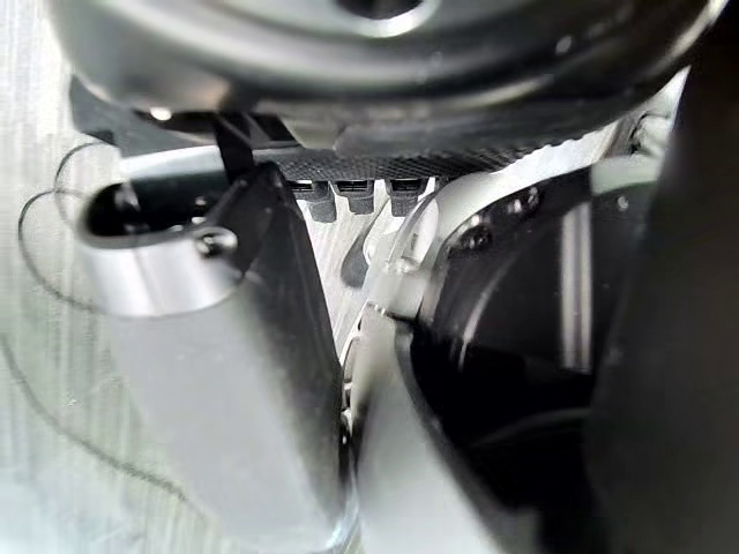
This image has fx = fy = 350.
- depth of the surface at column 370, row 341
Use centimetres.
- About 9.5 centimetres.
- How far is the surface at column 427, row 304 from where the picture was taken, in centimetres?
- Its depth is about 9.4 centimetres.
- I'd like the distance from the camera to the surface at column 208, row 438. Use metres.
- 0.057 metres or so.
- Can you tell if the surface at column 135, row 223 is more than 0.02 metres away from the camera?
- Yes
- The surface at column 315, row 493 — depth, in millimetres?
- About 71 millimetres.
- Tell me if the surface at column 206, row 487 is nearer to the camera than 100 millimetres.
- Yes
